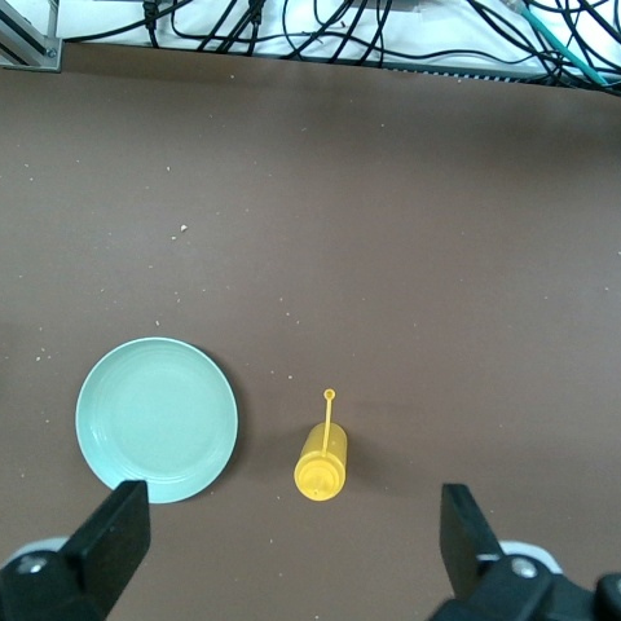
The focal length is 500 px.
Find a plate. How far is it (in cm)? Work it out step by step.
Pixel: (155, 401)
Endpoints: (157, 338), (157, 502)
Size in the image = 502 - 338 = 164 px
Actual size ≈ 19.7 cm
Depth = focal length · actual size / size in the image = 500 · 19.7 / 164 = 60.1 cm
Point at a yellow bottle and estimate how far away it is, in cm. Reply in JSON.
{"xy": [322, 465], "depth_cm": 46.2}
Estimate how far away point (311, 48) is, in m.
0.622
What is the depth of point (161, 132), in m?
0.628
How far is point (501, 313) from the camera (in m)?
0.603
